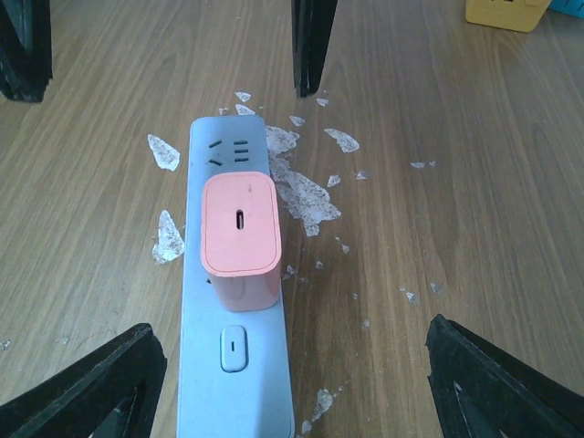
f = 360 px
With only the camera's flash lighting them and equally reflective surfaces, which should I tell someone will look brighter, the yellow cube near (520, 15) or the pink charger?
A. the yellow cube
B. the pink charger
B
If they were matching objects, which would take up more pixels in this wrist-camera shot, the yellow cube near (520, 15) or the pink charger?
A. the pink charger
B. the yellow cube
A
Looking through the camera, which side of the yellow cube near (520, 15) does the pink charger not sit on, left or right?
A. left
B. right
B
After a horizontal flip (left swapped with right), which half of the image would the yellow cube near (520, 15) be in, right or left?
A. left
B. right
A
